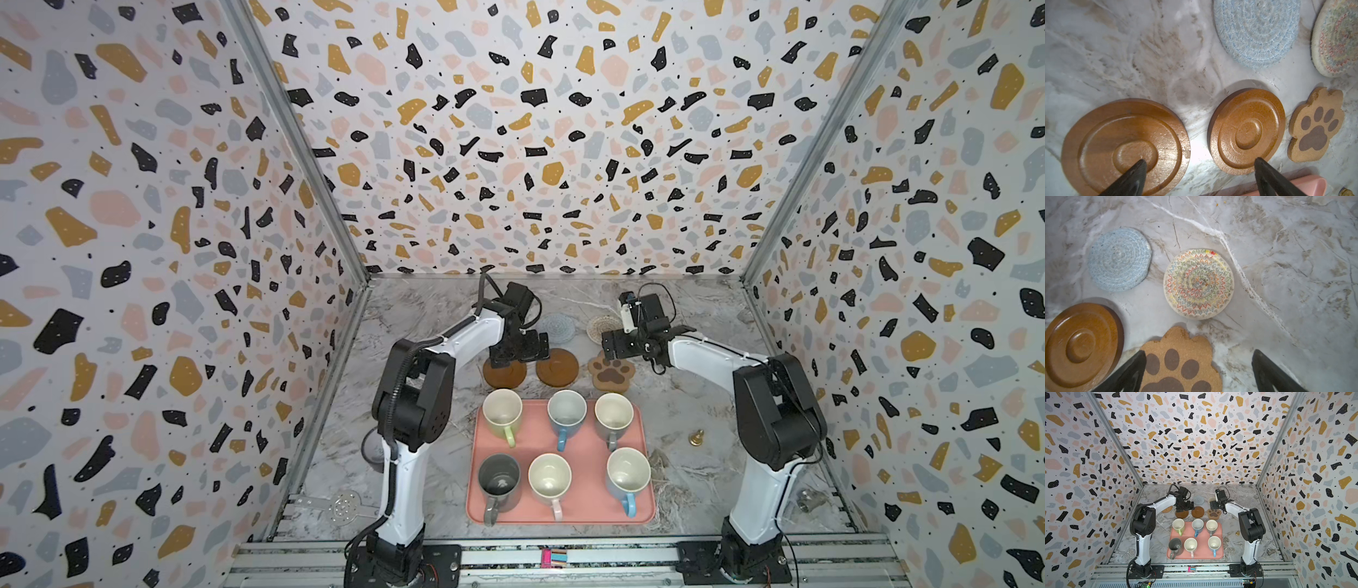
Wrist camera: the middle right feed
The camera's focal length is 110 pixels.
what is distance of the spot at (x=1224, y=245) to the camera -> Approximately 18.5cm.
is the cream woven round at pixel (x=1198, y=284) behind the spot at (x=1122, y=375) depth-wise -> Yes.
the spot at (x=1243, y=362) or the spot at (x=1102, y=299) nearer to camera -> The spot at (x=1243, y=362).
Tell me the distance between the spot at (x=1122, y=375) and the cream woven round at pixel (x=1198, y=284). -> Approximately 12.6cm.
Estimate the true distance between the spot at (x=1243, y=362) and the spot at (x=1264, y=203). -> Approximately 25.3cm.
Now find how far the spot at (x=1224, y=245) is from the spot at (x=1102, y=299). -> Approximately 21.0cm.
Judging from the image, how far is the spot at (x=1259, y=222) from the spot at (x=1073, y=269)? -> Approximately 32.5cm.
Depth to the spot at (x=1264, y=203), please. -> Approximately 20.0cm.
